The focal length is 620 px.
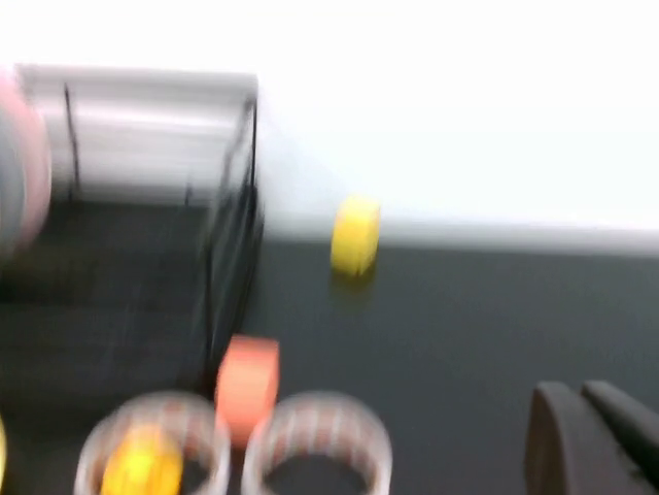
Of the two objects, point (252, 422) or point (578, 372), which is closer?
point (252, 422)

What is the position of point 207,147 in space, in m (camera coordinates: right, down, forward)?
(-0.128, -0.120, 0.666)

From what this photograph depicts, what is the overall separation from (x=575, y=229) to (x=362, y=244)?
0.834ft

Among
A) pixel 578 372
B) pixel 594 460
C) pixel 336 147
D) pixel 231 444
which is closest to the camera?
pixel 594 460

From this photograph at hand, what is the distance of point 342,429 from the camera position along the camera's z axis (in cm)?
43.9

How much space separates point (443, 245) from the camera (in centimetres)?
67.1

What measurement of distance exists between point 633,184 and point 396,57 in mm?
291

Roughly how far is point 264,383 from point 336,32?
1.130 ft

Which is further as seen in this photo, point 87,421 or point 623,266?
point 623,266

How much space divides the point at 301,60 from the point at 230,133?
0.109 meters

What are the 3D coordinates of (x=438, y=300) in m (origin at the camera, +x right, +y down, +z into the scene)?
(0.104, 0.037, 0.591)

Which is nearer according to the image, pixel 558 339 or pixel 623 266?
pixel 558 339

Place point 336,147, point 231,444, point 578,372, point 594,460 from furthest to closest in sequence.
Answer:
point 336,147, point 578,372, point 231,444, point 594,460

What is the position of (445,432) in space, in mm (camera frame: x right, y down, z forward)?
(86, 125, 459)

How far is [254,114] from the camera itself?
0.631 meters

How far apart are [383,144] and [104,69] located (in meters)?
0.288

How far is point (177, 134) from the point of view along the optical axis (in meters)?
0.659

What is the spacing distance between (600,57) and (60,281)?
543mm

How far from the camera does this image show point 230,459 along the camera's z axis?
0.427 metres

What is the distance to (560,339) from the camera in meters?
0.556

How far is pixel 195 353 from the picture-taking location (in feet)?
1.559

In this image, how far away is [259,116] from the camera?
64.2 centimetres

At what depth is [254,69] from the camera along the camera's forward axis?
0.616m
